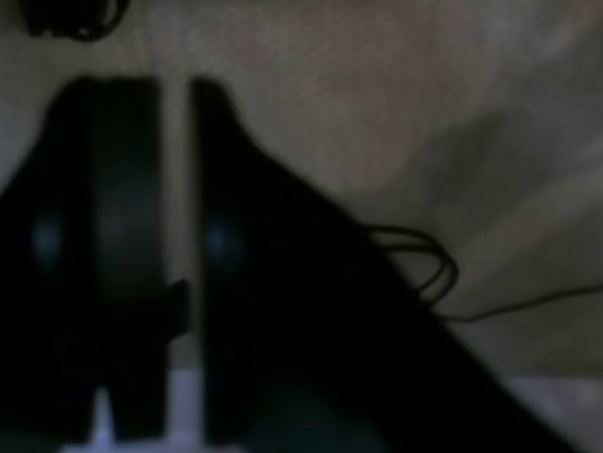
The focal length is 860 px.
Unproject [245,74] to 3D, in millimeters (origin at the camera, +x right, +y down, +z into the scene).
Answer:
(-54, -137, 773)

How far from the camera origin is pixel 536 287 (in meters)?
1.058

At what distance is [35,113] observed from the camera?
32.65 inches

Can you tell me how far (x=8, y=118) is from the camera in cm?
83.4

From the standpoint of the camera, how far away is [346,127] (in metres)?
0.832

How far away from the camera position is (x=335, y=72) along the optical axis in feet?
2.548

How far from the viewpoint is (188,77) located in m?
0.772

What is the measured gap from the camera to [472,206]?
36.63 inches

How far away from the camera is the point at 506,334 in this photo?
1.137 metres

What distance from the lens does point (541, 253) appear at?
1.000 meters
